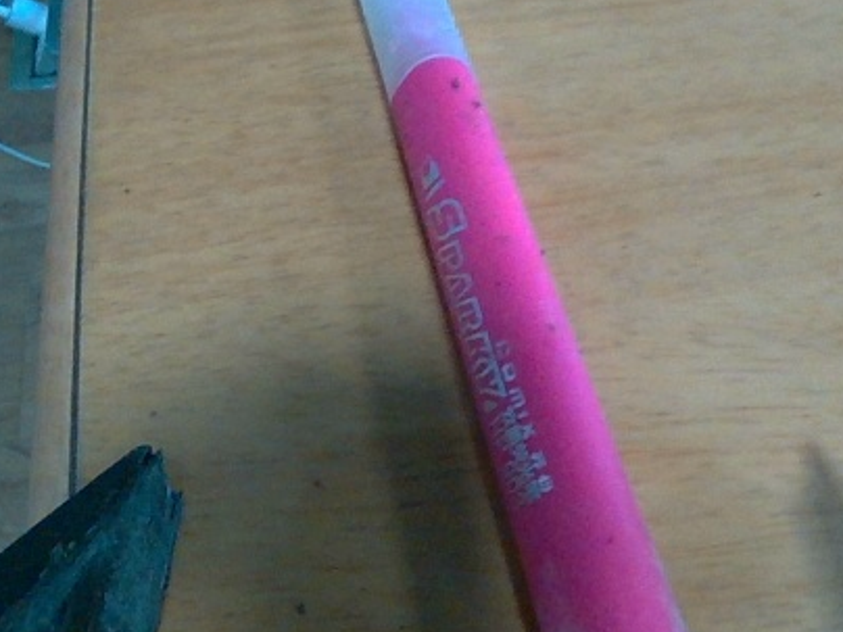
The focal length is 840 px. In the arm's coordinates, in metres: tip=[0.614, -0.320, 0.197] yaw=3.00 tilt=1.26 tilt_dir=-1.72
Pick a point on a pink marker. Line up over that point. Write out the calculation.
Pink marker: at (516, 330)
Where the gripper would land: (503, 478)
Offset right in the picture: about 0.002 m
Offset up in the picture: about 0.019 m
Picture right, in the arm's axes = (cos(yaw), sin(yaw)) = (cos(3.00), sin(3.00)) = (-0.990, 0.141)
Picture up, in the arm's axes = (-sin(yaw), cos(yaw)) = (-0.141, -0.990)
Move = offset right * picture right + offset up * picture up = 0.002 * (-0.990, 0.141) + 0.019 * (-0.141, -0.990) = (-0.005, -0.019) m
Target = tip + move = (0.614, -0.320) + (-0.005, -0.019) = (0.609, -0.339) m
Length of the move = sqrt((-0.005)^2 + (-0.019)^2) = 0.01965 m
Lined up before the move (within 0.02 m)? 0.01965 < 0.02, so yes
